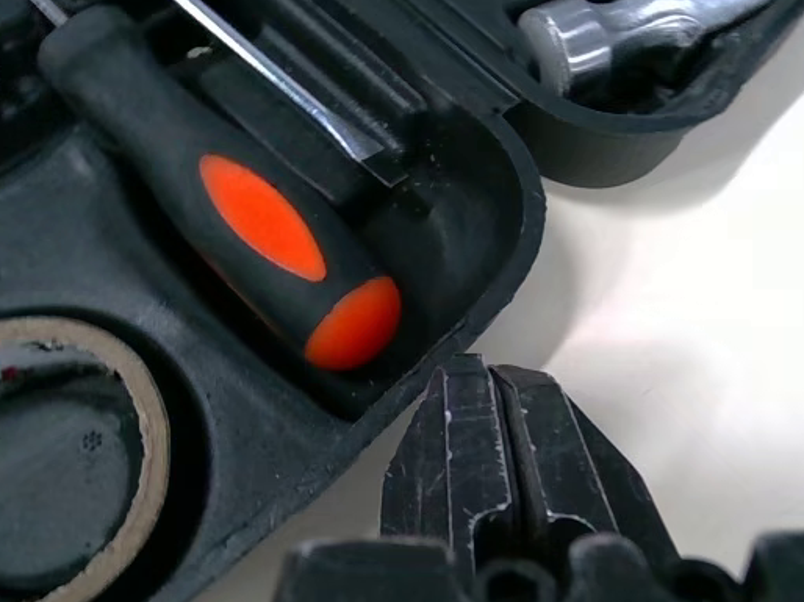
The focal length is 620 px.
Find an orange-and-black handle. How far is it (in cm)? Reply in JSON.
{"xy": [265, 240], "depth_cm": 11.7}
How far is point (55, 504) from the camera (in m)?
0.119
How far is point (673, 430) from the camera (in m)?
0.130
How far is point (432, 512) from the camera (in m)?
0.067
